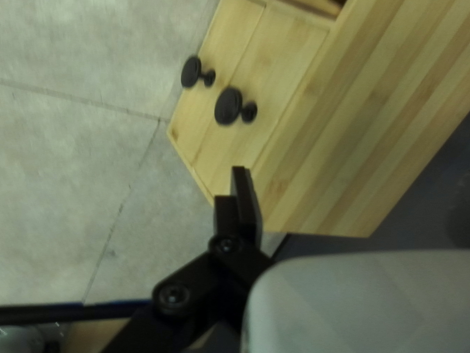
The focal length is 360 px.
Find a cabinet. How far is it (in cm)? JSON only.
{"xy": [385, 100], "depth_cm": 27.2}
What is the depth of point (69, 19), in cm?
31.3
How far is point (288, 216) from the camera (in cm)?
30.5
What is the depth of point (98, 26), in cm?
32.4
